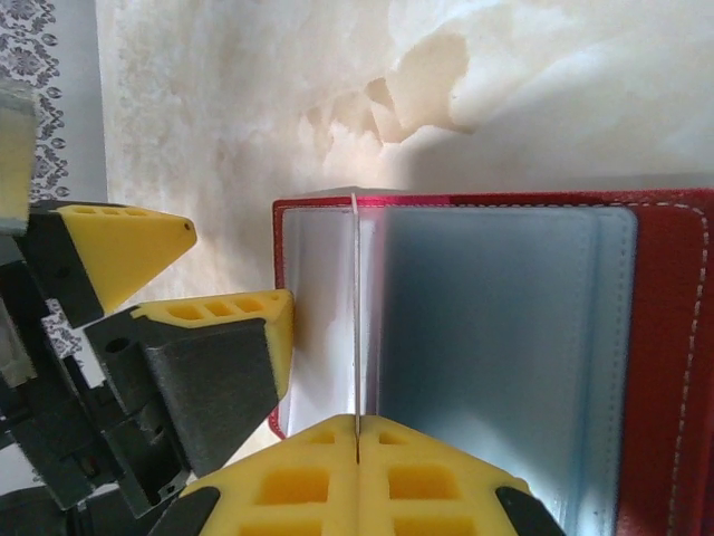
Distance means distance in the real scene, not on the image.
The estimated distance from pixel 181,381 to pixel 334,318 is 53 millimeters.
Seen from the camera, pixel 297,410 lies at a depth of 177 millimeters.
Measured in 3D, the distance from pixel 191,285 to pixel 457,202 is 236 millimeters.
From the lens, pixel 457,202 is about 112 millimeters away.
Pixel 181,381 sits 124 millimeters from the camera.
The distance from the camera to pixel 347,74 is 148 millimeters.
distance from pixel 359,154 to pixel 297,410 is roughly 103 millimeters
